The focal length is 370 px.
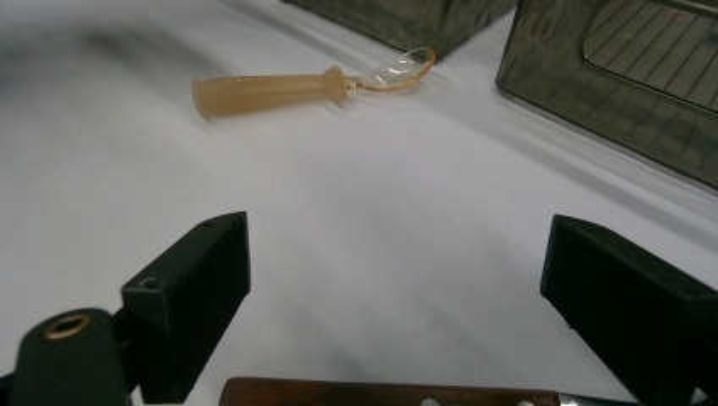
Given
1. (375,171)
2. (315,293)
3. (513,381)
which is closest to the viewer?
(513,381)

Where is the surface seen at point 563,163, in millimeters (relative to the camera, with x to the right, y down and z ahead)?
(94, -18, 169)

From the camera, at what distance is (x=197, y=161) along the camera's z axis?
0.18m

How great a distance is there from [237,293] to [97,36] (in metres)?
0.28

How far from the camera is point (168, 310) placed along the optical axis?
61 mm

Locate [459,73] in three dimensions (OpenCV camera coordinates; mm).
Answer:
(59, -75, 213)

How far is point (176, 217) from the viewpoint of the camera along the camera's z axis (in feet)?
0.52

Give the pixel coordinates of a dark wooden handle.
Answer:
[381,395]

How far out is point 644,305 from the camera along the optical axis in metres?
0.06

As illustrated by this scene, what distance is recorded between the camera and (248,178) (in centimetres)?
17.2

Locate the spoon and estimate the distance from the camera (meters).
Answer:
(271, 87), 0.195 meters

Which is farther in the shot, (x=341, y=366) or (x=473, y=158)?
(x=473, y=158)

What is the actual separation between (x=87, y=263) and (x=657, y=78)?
0.780 feet

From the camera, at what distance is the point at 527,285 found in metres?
0.13

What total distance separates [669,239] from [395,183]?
110 mm

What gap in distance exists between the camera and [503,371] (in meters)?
0.12

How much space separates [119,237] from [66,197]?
42mm

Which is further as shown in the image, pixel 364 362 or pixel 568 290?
pixel 364 362

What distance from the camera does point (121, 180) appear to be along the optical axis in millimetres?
175
